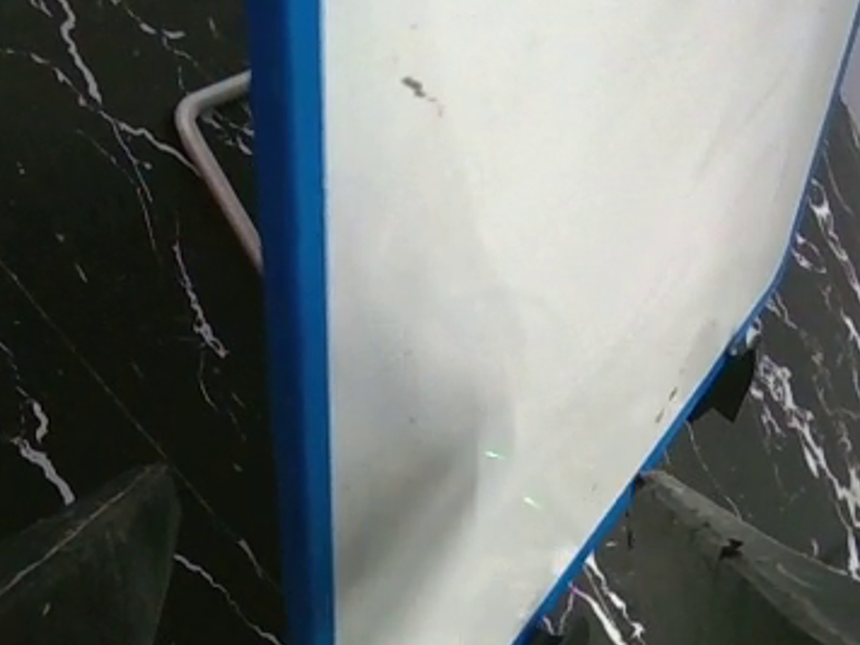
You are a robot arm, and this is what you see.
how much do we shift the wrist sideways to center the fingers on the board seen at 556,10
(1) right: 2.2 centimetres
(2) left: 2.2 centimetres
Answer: 1
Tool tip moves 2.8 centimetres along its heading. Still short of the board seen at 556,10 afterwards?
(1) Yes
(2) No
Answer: 1
